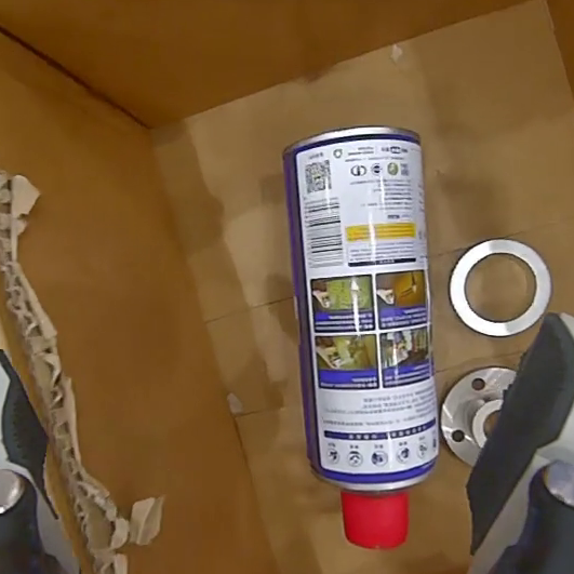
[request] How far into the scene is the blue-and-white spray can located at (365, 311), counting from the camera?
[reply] ~232 mm.
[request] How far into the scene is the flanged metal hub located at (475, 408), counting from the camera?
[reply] ~279 mm.
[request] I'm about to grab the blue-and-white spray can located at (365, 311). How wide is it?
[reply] ~60 mm.
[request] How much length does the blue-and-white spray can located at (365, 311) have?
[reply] ~197 mm.
